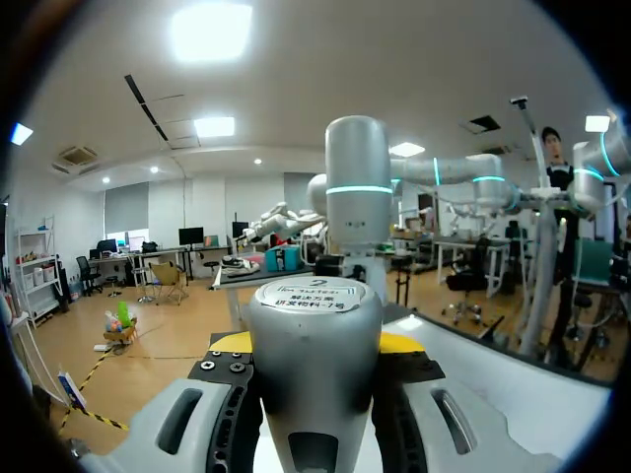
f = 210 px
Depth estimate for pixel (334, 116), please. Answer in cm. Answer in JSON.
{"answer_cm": 263.2}
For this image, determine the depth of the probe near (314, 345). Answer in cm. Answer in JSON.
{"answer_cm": 5.9}
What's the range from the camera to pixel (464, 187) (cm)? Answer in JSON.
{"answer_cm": 387.1}
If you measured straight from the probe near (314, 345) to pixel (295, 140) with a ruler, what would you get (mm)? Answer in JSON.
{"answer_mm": 3904}
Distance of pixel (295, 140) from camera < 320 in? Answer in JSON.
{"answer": true}
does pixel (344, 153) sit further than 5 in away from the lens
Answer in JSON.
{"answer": true}
